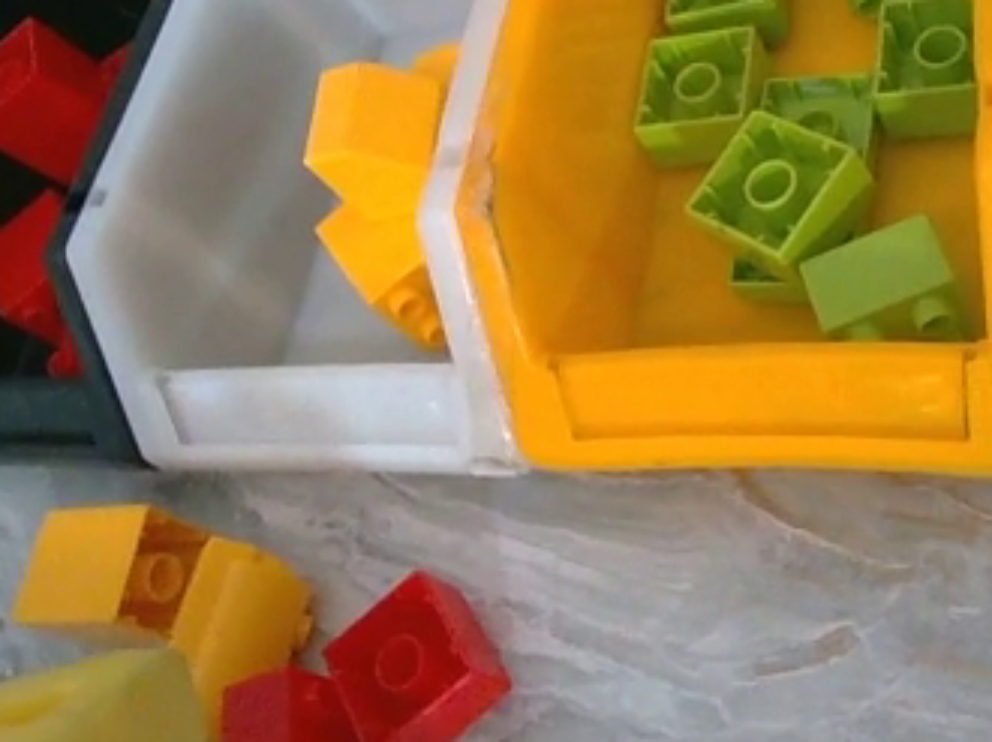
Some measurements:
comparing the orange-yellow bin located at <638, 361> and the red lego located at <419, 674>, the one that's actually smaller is the red lego.
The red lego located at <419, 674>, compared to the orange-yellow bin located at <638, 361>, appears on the left side in the image.
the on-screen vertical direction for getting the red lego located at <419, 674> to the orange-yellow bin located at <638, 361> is up
